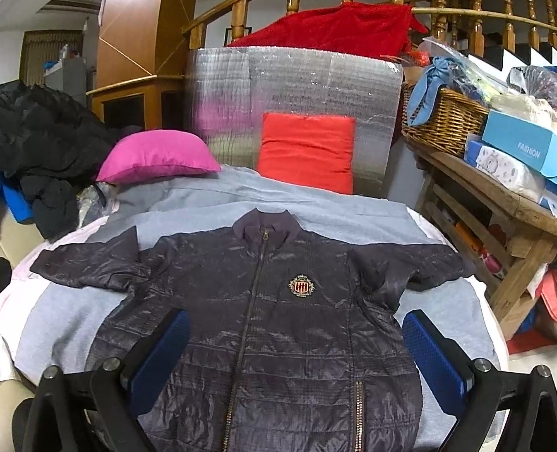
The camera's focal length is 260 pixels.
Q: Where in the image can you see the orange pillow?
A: (307, 150)
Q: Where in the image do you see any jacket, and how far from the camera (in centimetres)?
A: (274, 336), 35.3 cm
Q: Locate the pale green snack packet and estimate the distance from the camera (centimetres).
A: not visible
